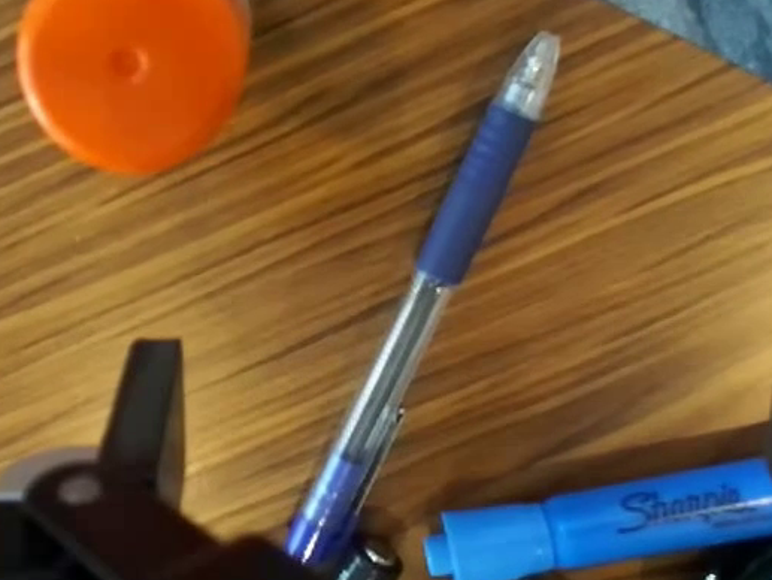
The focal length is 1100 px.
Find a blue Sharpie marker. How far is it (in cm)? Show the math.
Pixel: (702, 507)
Endpoints: (606, 488), (619, 560)
Size in the image = √((619 - 606)² + (560 - 488)²) = 73 px
Physical size ≈ 1.6 cm
Distance = focal length · physical size / size in the image = 1100 · 1.6 / 73 = 24.1 cm
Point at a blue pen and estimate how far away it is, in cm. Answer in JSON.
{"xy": [330, 507], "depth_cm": 25.3}
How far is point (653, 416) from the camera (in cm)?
25.5
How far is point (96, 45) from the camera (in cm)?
12.6
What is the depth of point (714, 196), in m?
0.238
